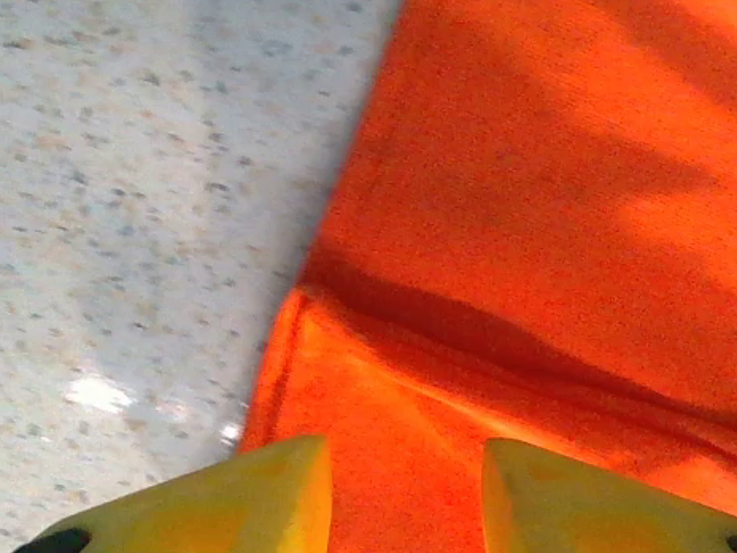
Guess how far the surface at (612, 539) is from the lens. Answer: 7.2 centimetres.
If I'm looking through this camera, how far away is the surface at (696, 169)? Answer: 17.4 centimetres.
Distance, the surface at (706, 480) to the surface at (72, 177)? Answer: 20.6 centimetres.
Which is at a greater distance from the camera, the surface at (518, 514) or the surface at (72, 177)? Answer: The surface at (72, 177).
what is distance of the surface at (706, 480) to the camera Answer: 19.1 centimetres.
